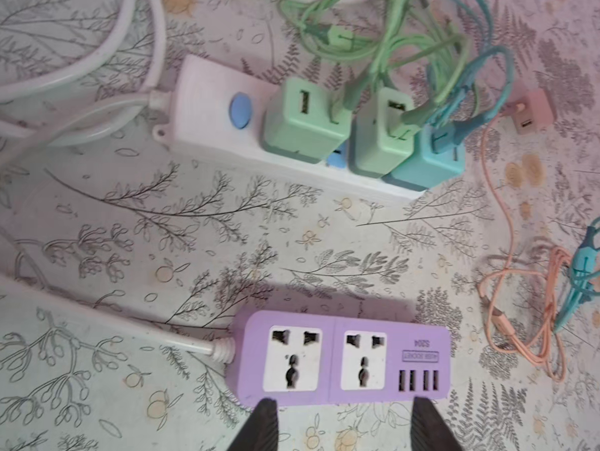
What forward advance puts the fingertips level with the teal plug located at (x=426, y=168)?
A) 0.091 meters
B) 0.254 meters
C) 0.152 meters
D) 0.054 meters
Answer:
C)
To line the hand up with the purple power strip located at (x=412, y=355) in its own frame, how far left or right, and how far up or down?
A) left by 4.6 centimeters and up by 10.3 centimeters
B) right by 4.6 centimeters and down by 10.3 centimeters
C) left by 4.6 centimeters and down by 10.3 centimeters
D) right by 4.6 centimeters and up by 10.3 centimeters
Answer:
B)
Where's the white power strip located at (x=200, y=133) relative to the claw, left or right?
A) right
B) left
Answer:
B)
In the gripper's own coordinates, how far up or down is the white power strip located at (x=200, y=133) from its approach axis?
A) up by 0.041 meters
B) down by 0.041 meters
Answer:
A)
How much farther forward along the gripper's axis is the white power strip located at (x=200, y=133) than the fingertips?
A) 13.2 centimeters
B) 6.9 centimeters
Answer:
A)
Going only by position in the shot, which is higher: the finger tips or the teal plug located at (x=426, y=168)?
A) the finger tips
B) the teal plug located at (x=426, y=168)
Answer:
B)
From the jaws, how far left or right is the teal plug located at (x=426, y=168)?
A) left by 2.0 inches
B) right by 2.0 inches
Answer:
B)
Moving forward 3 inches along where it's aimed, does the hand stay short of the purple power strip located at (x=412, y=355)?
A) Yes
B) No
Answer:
A)
